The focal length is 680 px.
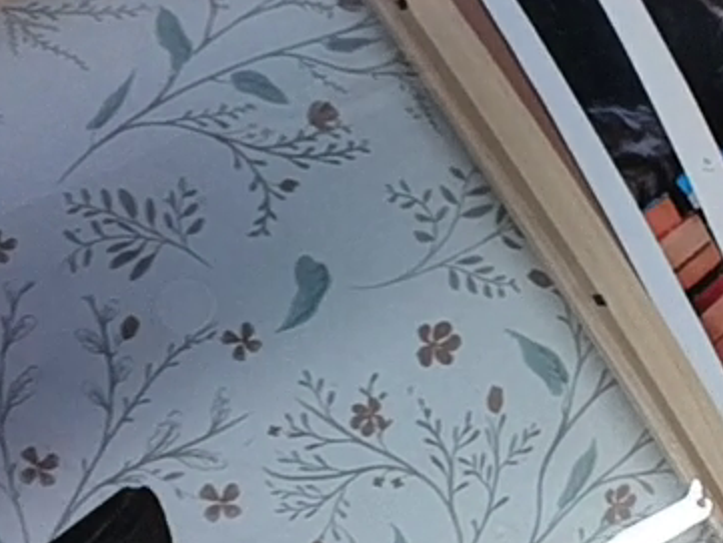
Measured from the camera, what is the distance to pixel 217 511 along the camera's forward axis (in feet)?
0.709

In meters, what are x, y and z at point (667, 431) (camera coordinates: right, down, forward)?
(0.111, 0.062, 0.231)

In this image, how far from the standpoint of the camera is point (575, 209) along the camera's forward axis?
234 mm

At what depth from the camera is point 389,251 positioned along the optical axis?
0.802 feet

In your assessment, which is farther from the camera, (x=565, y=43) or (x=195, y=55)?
(x=565, y=43)

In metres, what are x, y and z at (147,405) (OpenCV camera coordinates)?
(-0.072, 0.045, 0.219)

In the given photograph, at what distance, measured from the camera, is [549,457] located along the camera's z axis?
240mm

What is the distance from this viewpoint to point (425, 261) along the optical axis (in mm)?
246

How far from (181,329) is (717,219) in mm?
226

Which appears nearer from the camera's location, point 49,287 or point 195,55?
point 49,287

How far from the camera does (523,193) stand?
0.236 metres

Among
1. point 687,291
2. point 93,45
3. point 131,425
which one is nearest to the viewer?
point 131,425

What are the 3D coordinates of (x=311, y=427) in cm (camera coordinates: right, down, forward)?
(-1.7, 5.3, 22.8)

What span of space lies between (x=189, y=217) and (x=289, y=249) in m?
0.037

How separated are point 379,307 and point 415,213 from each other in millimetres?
38

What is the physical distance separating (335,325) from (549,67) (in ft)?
0.463

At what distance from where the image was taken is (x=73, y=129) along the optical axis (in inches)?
9.10

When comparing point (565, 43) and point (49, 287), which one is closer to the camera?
point (49, 287)

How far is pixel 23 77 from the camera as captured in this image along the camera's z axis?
0.231 meters

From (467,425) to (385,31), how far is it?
0.512ft

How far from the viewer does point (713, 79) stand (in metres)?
0.288

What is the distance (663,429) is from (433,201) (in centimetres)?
12.2

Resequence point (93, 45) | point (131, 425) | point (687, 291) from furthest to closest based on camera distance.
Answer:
point (687, 291) > point (93, 45) > point (131, 425)
